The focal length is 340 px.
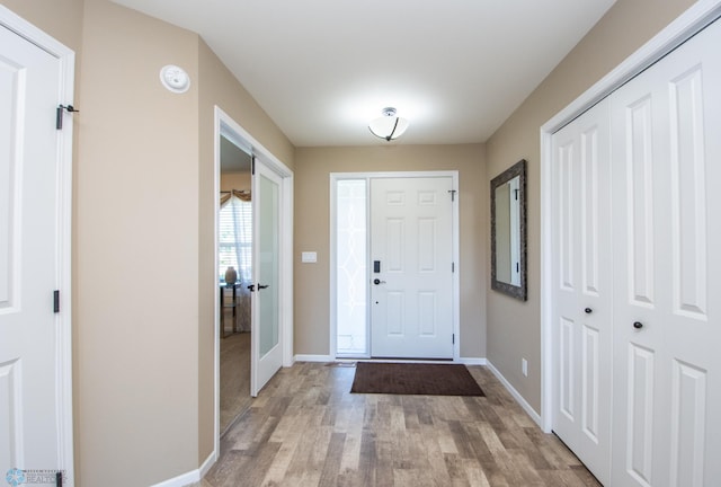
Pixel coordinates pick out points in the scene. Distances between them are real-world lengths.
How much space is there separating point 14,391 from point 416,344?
3276mm

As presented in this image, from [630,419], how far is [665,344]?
456mm

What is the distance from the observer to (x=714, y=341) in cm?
120

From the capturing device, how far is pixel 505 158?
3176 mm

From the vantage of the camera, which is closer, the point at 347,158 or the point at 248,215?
the point at 347,158

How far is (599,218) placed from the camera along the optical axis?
1.83 meters

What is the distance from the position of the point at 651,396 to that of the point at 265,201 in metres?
2.95

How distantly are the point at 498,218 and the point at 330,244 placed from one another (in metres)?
1.80

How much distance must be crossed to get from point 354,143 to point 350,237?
1063 millimetres

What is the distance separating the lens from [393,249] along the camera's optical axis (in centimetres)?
390

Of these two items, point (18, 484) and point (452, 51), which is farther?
point (452, 51)

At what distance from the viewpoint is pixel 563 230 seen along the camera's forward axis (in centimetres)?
220

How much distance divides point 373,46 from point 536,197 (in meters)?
1.54

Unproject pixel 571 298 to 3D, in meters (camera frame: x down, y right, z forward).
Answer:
(0.34, 1.32, 2.13)

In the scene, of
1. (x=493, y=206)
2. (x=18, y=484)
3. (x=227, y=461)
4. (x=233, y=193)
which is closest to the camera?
(x=18, y=484)

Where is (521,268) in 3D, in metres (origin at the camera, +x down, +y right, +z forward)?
(0.20, 1.29, 2.74)

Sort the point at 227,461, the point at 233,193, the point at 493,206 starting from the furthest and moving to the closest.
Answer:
the point at 233,193, the point at 493,206, the point at 227,461

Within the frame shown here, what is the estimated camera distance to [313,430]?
2.41m

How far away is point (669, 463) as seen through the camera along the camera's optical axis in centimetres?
138

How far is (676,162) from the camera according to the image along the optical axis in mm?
1350

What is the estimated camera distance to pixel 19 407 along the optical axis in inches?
54.3

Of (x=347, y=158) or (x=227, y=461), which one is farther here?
(x=347, y=158)

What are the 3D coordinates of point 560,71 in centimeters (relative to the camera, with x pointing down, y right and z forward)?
(-110, 128, 219)
